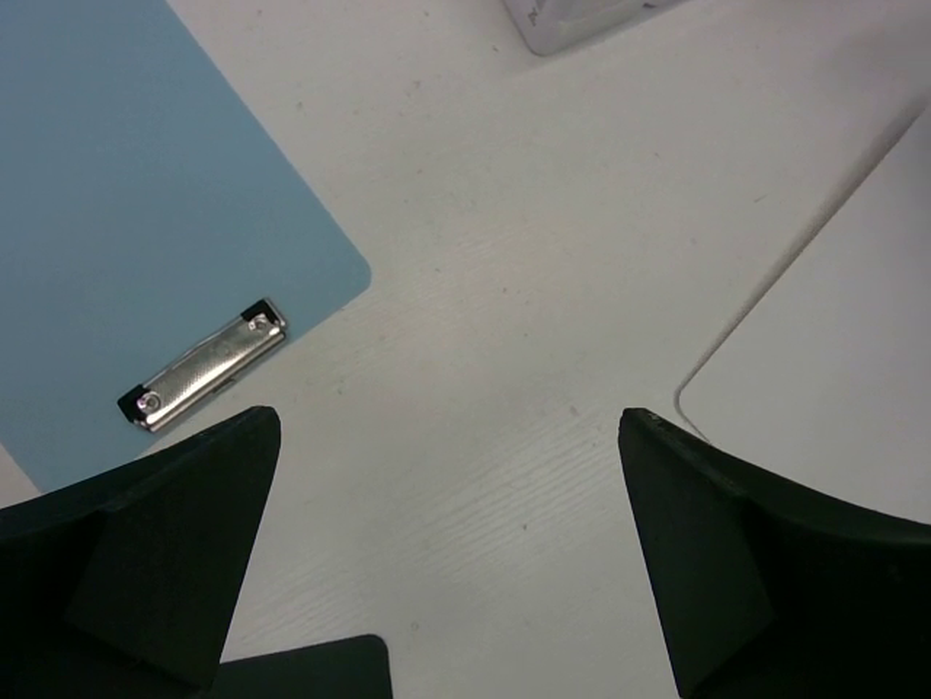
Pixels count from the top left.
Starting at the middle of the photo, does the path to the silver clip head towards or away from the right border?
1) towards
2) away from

2) away from

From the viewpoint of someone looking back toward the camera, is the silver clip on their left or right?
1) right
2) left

1) right

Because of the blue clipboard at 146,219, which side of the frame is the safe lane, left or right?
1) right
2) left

1) right

